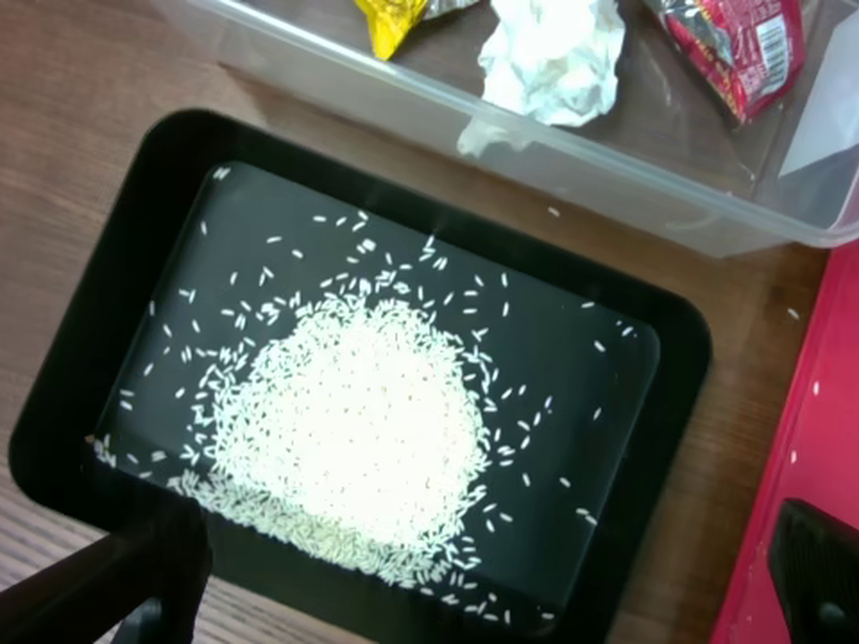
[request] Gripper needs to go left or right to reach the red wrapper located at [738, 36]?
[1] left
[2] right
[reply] 2
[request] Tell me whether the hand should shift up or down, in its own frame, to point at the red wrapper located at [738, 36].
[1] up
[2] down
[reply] 1
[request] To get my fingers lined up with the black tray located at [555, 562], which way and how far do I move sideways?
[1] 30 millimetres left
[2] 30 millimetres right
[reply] 2
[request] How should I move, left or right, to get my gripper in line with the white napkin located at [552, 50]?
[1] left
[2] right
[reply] 2
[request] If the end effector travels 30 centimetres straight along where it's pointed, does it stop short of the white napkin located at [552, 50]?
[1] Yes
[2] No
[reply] 2
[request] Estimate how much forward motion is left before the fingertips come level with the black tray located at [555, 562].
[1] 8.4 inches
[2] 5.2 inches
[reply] 2
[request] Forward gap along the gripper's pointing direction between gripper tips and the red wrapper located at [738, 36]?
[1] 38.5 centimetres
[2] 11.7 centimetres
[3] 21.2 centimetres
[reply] 3
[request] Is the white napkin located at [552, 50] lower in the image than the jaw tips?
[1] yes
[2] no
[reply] 2
